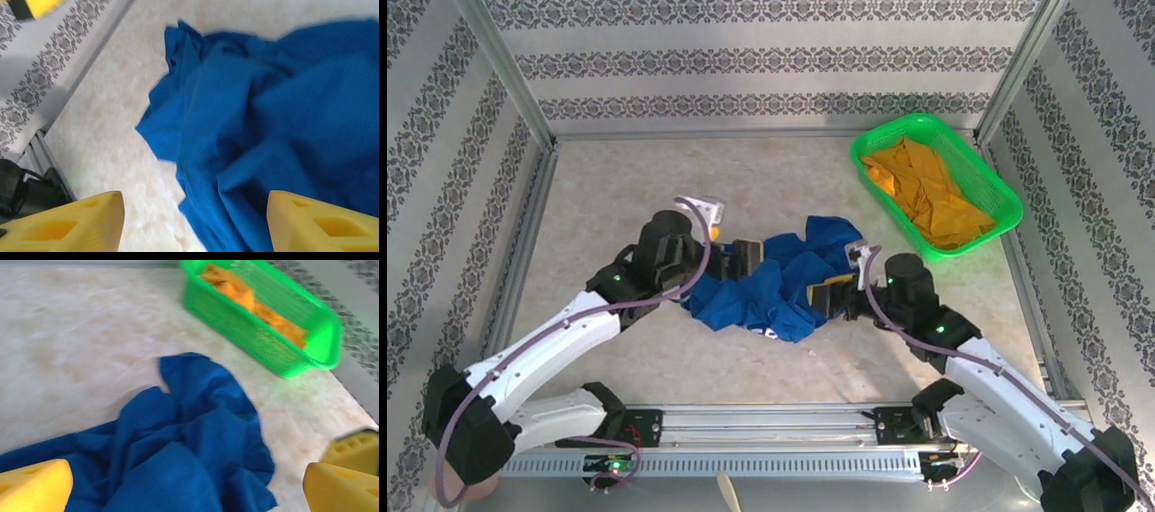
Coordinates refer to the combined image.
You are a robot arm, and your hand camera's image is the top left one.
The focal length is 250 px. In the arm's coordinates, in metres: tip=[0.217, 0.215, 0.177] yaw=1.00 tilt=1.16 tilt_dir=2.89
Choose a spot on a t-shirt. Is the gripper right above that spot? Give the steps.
T-shirt: at (294, 127)
Where the gripper would land: (311, 242)
Gap right in the picture ≈ 0.025 m, after correcting for the viewing angle (in raw pixels, the point is left of the landing spot)
Gap up in the picture ≈ 0.068 m
Picture right, in the arm's axes = (cos(yaw), sin(yaw)) = (cos(1.00), sin(1.00)) = (0.540, 0.841)
Picture up, in the arm's axes = (-sin(yaw), cos(yaw)) = (-0.841, 0.540)
Move = gap right × picture right + gap up × picture up = 0.025 × (0.540, 0.841) + 0.068 × (-0.841, 0.540) = (-0.044, 0.058) m
Target = tip + move = (0.217, 0.215) + (-0.044, 0.058) = (0.173, 0.273) m
Distance to move = √((-0.044)² + 0.058²) = 0.073 m
Lined up (within 0.02 m)? 0.073 ≥ 0.02, so no
